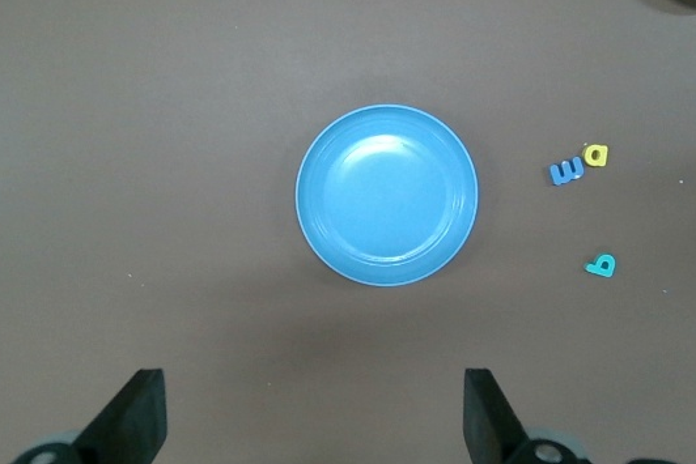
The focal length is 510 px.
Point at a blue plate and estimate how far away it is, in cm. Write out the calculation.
Position in the image: (386, 192)
Edge pixels: (296, 195), (476, 195)
Span in the image = 476 - 296 = 180 px
Physical span: about 19.6 cm
Distance = focal length * physical span / span in the image = 510 * 19.6 / 180 = 55.5 cm
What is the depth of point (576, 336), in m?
0.589
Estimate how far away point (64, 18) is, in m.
0.553
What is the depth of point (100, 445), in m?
0.114
